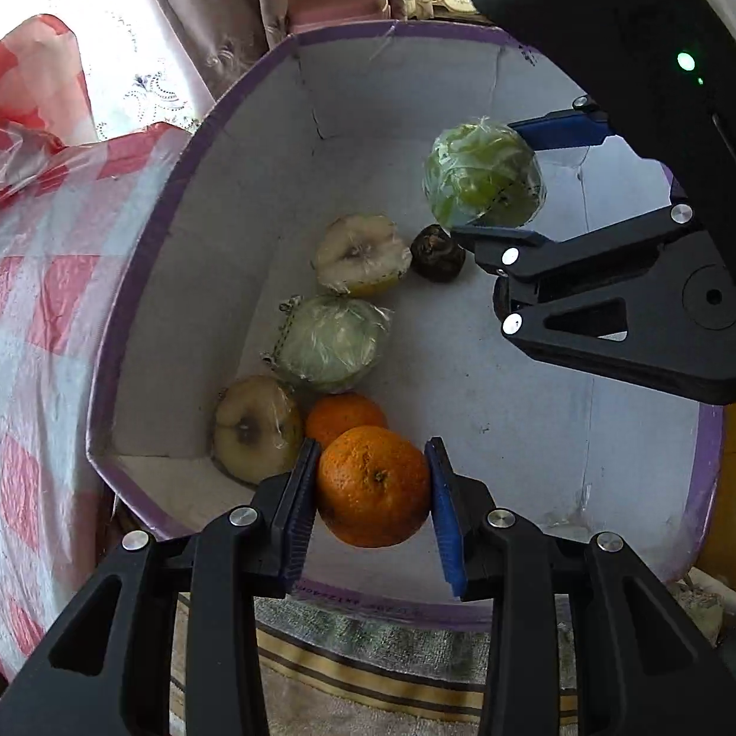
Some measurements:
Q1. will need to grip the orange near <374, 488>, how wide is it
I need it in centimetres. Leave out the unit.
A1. 3.2

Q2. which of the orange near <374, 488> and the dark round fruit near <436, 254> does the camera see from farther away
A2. dark round fruit

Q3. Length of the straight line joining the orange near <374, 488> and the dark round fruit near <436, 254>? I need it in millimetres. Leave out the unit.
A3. 169

